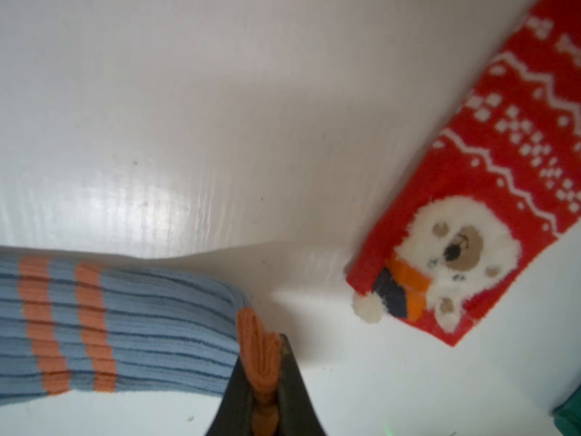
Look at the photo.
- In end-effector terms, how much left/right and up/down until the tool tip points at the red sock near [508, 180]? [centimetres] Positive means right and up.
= 9.9, 5.6
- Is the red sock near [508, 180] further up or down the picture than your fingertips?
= up
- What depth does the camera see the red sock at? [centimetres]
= 9.6
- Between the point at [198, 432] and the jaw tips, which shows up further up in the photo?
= the jaw tips
